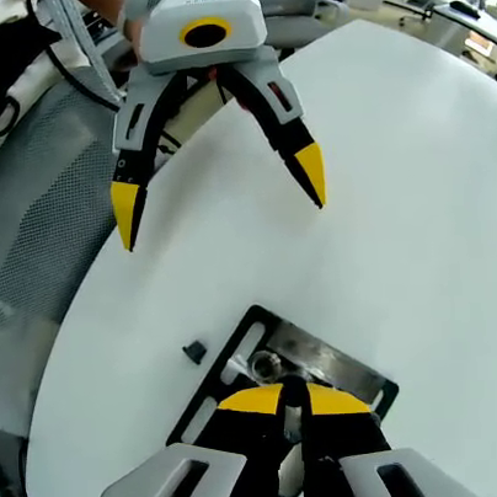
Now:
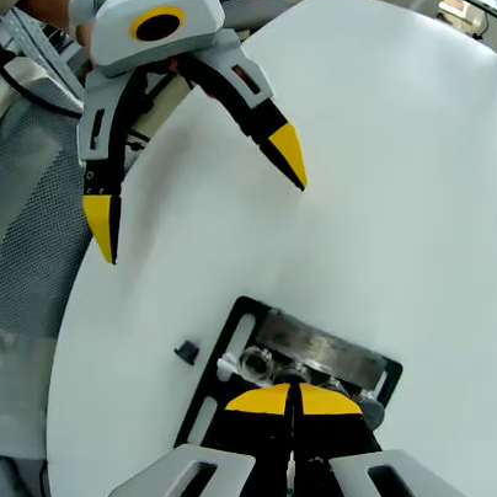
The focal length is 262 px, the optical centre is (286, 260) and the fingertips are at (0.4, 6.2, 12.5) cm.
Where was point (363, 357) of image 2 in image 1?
[365, 372]
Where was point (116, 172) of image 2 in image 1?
[146, 166]
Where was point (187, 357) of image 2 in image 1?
[194, 356]
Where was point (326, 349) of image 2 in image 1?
[332, 361]
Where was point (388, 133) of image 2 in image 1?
[404, 164]
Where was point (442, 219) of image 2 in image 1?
[448, 250]
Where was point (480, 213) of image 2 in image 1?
[485, 248]
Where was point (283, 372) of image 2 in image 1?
[291, 376]
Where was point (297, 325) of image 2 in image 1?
[306, 336]
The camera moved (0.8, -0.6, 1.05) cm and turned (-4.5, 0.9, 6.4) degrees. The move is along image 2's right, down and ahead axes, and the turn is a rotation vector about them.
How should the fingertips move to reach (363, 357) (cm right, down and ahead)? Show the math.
Same point in image 1: (365, 372)
Lens distortion: too large to triangulate
Depth by eye ≈ 14.4 cm
Right of the camera ≈ 4.6 cm
Down from the camera ≈ 5.8 cm
From the fingertips = (right, down, depth) - fingertips = (4.6, 5.8, 14.4) - (0.4, 6.2, 12.5) = (4.2, -0.4, 1.9) cm
Would the fingertips close on that exact spot? no
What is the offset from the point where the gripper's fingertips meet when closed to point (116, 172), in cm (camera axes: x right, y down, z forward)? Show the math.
Same point in image 1: (146, 166)
Lens distortion: too large to triangulate
Depth by eye ≈ 13.7 cm
Right of the camera ≈ -11.1 cm
Down from the camera ≈ -5.7 cm
From the fingertips = (right, down, depth) - fingertips = (-11.1, -5.7, 13.7) - (0.4, 6.2, 12.5) = (-11.5, -11.9, 1.2) cm
Would the fingertips close on that exact spot? no
